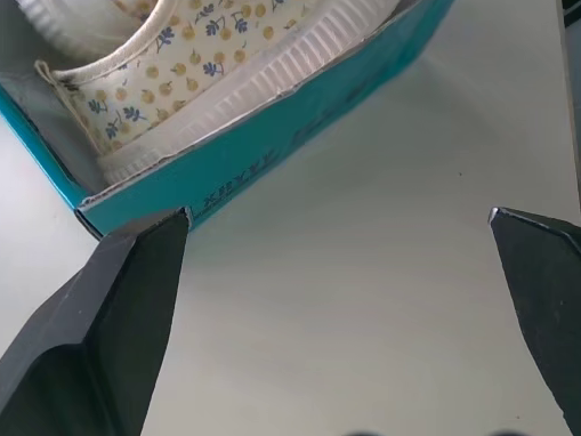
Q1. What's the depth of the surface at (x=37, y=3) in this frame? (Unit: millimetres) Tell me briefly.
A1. The surface at (x=37, y=3) sits 204mm from the camera.

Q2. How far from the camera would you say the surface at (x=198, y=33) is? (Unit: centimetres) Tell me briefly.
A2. Along the camera's viewing axis, the surface at (x=198, y=33) is 20.0cm out.

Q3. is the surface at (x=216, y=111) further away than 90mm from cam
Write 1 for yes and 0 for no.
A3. 1

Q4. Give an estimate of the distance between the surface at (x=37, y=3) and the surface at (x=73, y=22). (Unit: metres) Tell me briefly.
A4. The straight-line distance between the surface at (x=37, y=3) and the surface at (x=73, y=22) is 0.016m.

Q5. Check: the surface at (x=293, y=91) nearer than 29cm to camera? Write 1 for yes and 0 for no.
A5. 1

